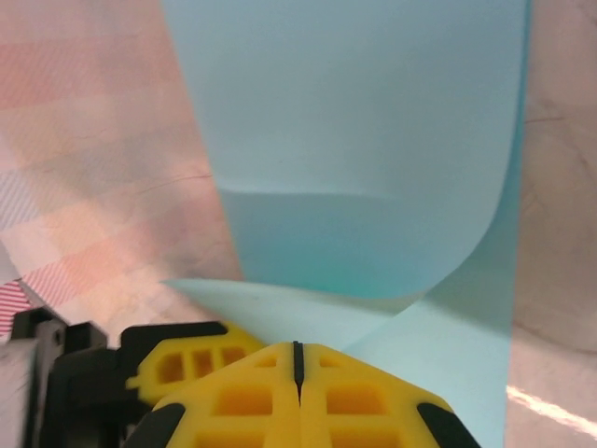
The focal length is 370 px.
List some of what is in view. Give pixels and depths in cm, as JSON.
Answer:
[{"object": "paper", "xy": [354, 122], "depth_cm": 8.9}]

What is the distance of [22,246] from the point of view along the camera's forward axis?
0.452 meters

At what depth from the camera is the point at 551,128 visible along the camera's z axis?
0.212 ft

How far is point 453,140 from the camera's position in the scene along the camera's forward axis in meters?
0.076

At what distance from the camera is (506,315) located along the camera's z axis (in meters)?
0.085

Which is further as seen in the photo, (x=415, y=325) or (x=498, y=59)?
(x=415, y=325)

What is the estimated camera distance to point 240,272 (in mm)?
151

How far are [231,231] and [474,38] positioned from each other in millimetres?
102

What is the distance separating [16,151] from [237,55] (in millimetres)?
277

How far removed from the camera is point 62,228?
29.8 centimetres

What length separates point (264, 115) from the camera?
107mm

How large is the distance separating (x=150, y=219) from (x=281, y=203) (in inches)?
3.75

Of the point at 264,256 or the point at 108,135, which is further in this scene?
the point at 108,135

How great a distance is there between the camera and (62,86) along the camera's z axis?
0.185 m

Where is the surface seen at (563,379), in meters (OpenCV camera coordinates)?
(0.061, 0.035, 0.083)

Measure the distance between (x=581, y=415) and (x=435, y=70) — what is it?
3.32 inches

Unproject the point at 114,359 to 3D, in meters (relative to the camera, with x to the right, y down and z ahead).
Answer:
(-0.062, 0.046, 0.125)
